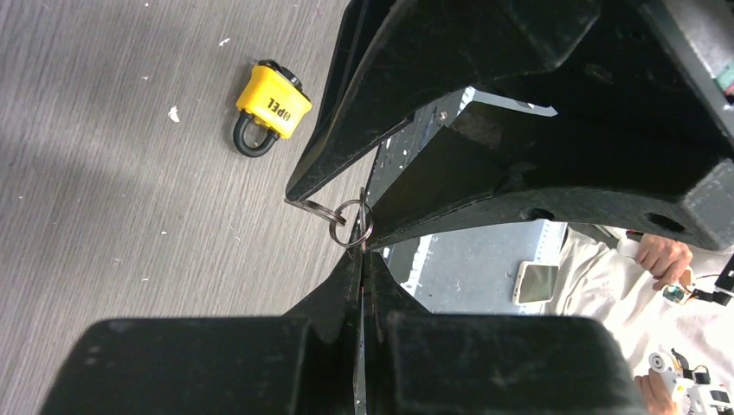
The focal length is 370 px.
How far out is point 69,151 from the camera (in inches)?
8.71

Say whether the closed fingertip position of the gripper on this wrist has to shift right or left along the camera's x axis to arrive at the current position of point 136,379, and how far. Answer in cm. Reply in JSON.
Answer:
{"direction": "left", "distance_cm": 1.6}

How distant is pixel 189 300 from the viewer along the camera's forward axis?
0.935 ft

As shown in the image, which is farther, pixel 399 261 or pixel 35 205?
pixel 399 261

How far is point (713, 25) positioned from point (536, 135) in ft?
0.164

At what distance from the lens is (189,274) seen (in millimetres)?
281

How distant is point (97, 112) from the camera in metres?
0.227

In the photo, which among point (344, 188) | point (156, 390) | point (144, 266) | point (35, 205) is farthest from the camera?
point (344, 188)

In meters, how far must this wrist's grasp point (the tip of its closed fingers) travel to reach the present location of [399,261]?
0.298

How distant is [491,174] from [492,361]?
0.088 metres

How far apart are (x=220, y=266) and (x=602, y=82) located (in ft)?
0.937

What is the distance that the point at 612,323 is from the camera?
0.943 metres

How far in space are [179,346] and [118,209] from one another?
25.7cm

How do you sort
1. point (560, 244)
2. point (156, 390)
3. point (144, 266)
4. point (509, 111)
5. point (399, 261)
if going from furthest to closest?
point (560, 244)
point (399, 261)
point (144, 266)
point (509, 111)
point (156, 390)

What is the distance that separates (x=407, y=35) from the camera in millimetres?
69

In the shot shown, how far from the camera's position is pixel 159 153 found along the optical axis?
0.834 feet

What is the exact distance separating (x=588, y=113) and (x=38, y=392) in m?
0.325

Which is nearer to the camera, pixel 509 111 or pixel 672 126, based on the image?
pixel 672 126

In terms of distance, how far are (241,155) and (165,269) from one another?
101 millimetres

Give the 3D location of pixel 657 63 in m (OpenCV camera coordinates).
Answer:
(0.047, -0.024, 0.060)

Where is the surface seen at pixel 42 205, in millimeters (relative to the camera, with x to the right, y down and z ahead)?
(-190, -2, 217)

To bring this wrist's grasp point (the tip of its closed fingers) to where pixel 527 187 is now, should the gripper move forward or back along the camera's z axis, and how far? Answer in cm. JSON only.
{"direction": "back", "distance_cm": 5.0}

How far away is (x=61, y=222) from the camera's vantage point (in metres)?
0.225

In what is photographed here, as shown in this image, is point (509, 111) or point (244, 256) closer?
point (509, 111)

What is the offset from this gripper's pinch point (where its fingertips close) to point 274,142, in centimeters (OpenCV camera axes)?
(-7.0, -7.1, 14.7)

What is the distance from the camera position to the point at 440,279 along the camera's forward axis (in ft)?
1.655

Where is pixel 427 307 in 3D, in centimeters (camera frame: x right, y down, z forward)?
(8.0, 13.1, 49.4)
